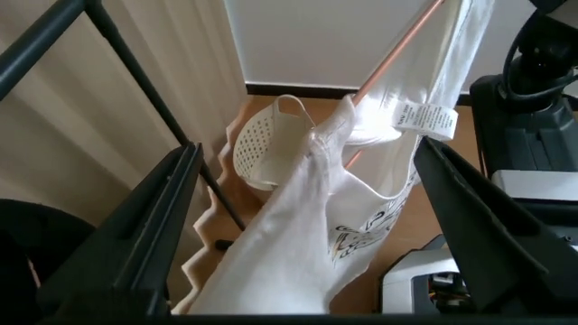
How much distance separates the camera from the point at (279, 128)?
1.413 m
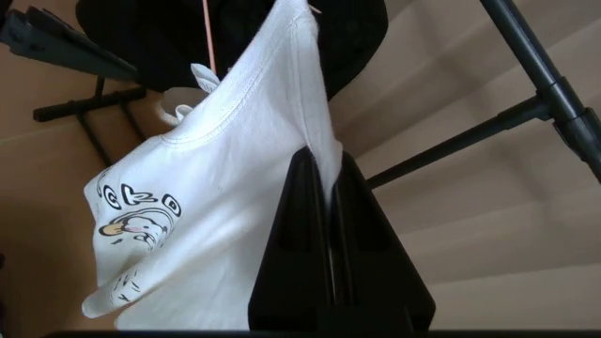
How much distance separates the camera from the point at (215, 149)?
0.181 m
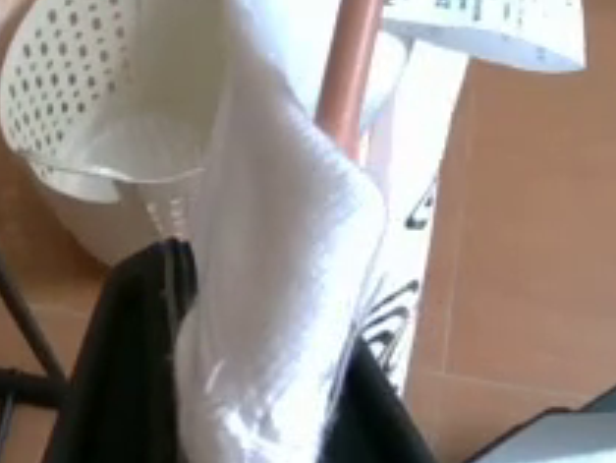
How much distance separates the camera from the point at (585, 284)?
1.435 m
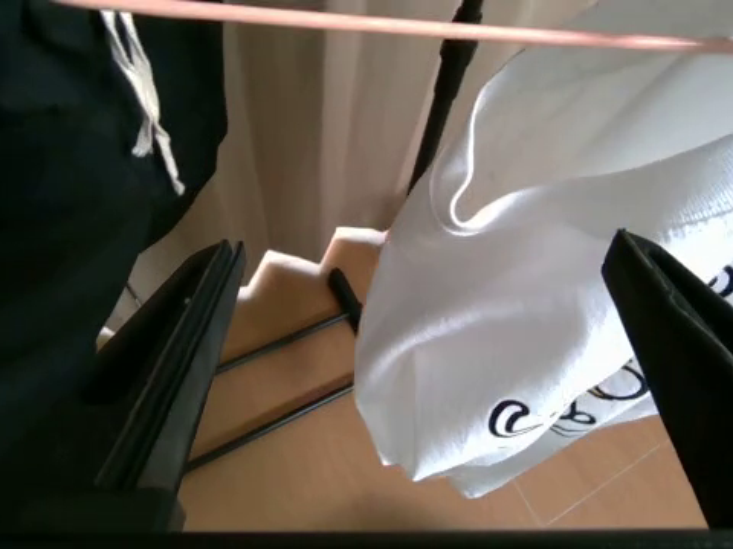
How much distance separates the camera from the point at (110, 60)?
0.313 m
